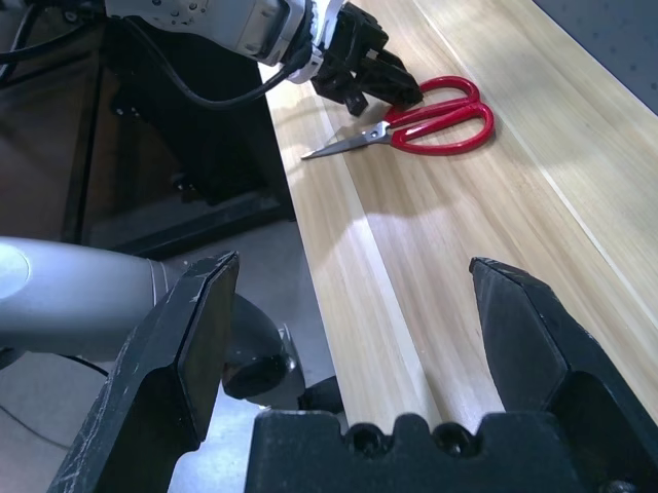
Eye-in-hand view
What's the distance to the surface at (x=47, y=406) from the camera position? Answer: 102.5 cm
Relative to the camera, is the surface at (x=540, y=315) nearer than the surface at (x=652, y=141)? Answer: Yes
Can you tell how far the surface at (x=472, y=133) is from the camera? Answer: 34.4 cm
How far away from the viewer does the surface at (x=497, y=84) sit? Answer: 36.7 cm
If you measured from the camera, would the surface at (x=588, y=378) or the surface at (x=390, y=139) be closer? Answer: The surface at (x=588, y=378)
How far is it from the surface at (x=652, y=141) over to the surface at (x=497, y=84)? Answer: 13.0 cm
